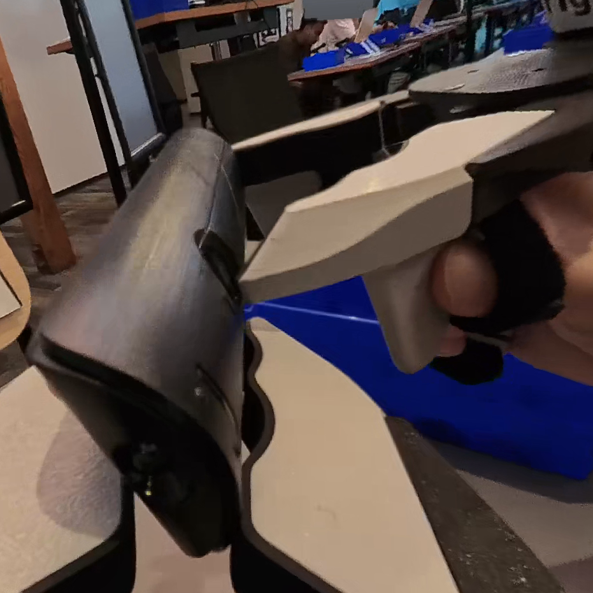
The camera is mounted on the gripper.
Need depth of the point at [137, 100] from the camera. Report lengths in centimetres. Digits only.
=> 98.9
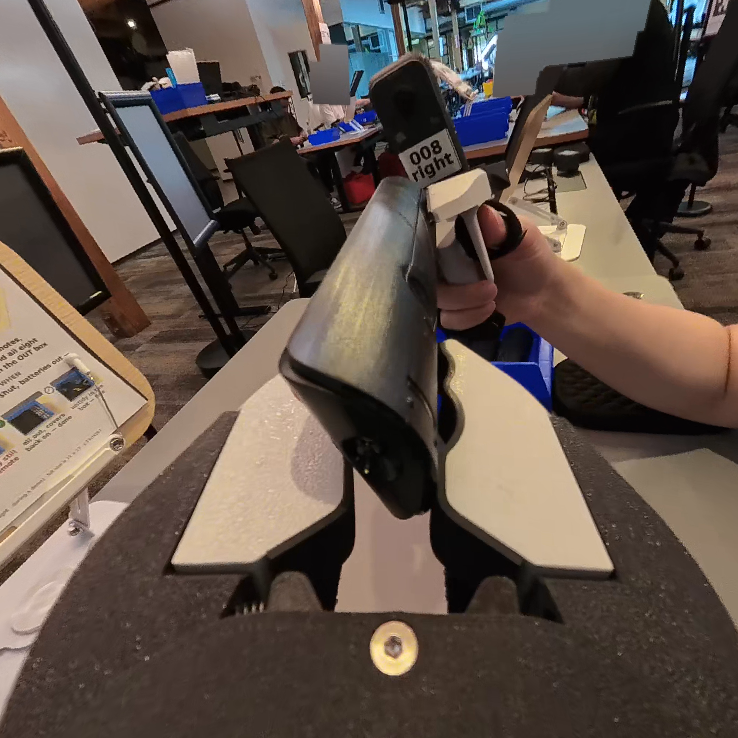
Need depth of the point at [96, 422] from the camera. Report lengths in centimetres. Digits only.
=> 39.0
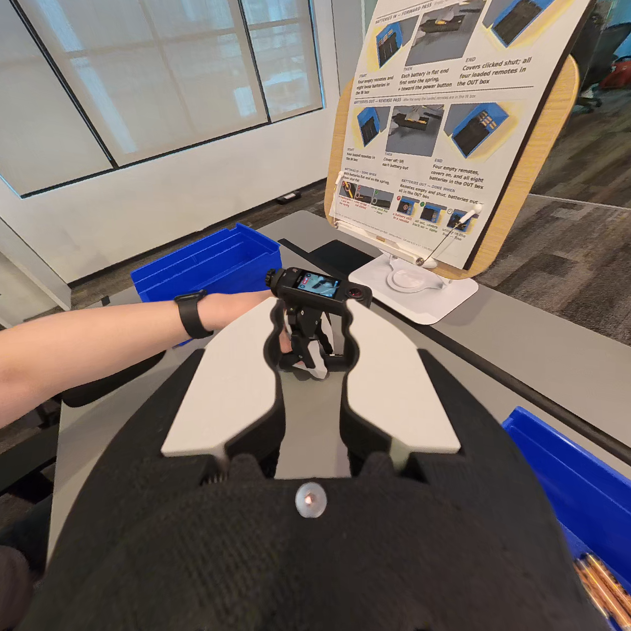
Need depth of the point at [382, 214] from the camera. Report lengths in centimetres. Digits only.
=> 42.7
